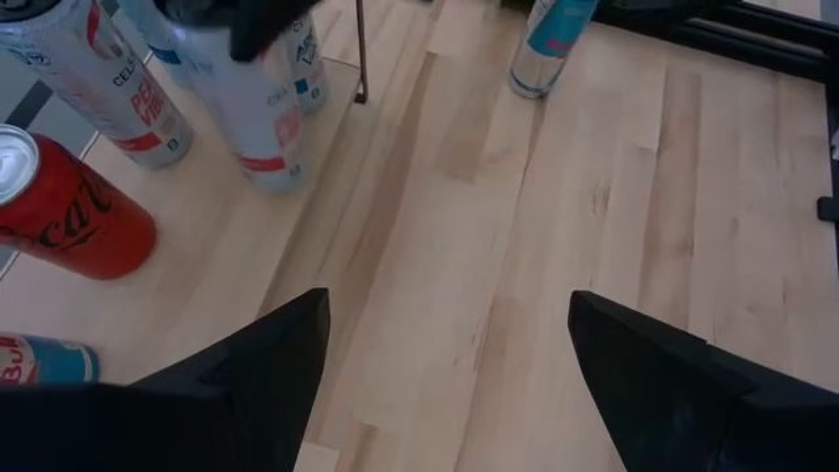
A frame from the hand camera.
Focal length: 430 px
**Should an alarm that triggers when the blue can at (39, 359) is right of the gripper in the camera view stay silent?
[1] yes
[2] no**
1

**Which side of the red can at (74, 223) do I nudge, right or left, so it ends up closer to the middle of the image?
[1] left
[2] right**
1

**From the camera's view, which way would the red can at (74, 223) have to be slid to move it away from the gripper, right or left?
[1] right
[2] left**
2

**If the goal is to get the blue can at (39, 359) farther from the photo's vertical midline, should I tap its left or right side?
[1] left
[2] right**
2

